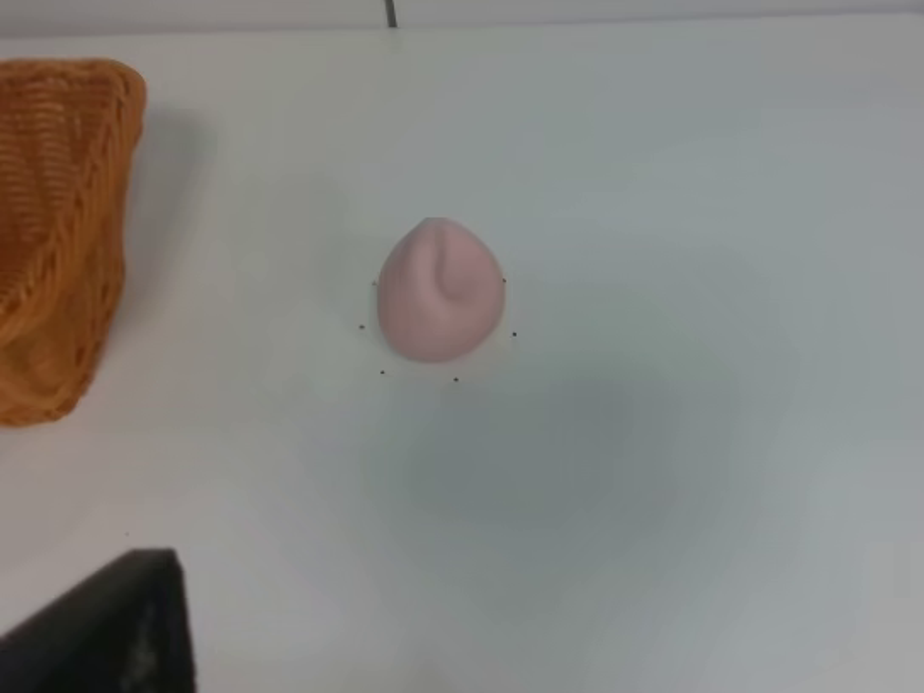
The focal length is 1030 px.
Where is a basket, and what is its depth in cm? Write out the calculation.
Location: (70, 114)
Opposite edges: (73, 61), (73, 408)
Apparent span = 408 - 61 = 347 px
Physical span ≈ 17.6 cm
Depth = focal length × physical span / apparent span = 1030 × 17.6 / 347 = 52.2 cm
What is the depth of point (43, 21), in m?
0.709
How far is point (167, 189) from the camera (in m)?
0.591
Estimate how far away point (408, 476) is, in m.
0.458
